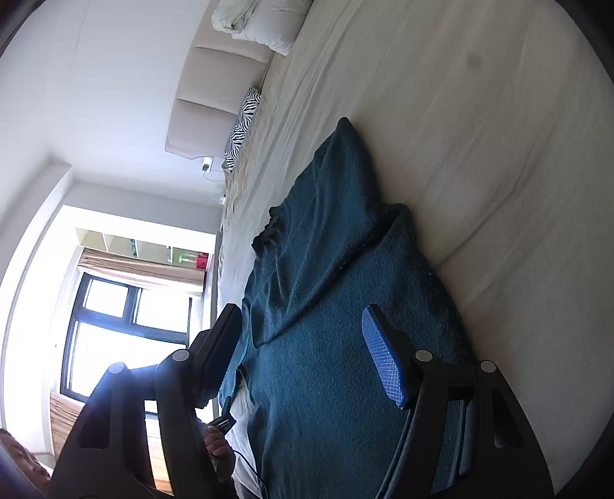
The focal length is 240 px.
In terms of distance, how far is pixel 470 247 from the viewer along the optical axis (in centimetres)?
12.2

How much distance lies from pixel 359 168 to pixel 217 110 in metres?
1.645

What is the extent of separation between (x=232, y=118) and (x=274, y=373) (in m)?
1.675

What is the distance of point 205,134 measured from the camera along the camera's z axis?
157.2 centimetres

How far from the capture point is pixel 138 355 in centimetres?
186.9

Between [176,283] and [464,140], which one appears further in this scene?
[176,283]

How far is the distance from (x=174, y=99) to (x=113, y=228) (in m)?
1.375

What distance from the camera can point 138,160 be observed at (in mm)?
1725

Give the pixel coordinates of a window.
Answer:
[127, 319]

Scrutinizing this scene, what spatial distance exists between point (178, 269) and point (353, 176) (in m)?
2.612

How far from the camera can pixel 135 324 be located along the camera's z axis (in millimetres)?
2027

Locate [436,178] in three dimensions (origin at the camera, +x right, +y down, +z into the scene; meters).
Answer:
(0.102, -0.052, 0.153)

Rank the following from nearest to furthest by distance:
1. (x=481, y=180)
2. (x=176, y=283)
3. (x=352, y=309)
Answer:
(x=481, y=180)
(x=352, y=309)
(x=176, y=283)

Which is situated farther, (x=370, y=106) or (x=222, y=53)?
(x=222, y=53)

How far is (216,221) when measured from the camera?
224.1cm

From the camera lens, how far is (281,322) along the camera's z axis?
326 millimetres

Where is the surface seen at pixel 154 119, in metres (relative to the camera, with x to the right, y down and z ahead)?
(-1.207, -1.048, 1.481)

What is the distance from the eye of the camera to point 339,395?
0.193 m
